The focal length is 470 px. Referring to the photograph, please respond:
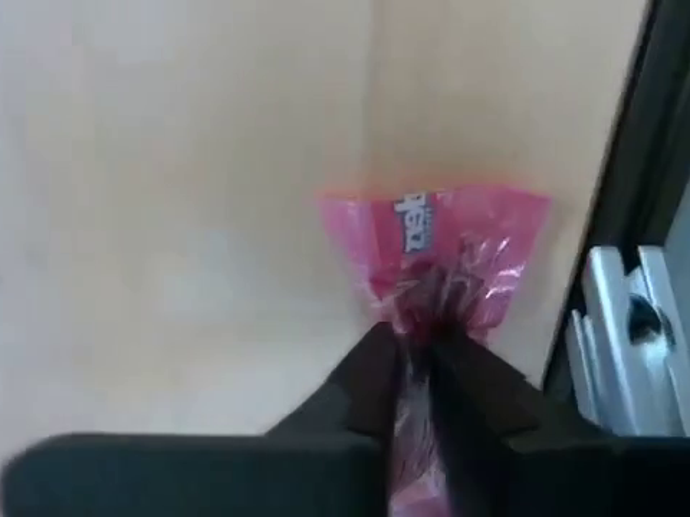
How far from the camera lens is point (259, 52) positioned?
70mm

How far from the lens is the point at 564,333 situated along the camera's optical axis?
101 millimetres

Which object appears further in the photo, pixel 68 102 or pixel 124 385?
pixel 124 385

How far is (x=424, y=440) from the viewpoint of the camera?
0.339ft

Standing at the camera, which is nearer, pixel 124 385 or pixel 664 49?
pixel 664 49

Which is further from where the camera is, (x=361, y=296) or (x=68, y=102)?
(x=361, y=296)

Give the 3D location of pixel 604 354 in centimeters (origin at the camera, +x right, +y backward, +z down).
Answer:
(5.1, -8.8, 1.9)

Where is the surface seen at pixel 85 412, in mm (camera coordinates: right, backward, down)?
(-56, -102, 33)

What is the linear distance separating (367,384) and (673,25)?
0.08m

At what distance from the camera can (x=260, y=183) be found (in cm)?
8.0

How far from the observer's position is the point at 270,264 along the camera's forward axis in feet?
0.29

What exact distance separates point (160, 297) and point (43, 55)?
0.04 meters

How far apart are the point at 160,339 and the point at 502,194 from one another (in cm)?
7.2

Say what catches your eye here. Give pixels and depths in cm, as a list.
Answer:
- pink packet (436,259): 9.0 cm

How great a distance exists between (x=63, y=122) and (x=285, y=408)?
0.229ft

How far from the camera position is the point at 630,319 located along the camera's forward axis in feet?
0.28

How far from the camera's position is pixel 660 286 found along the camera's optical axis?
0.287ft

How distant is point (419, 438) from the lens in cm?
10.3
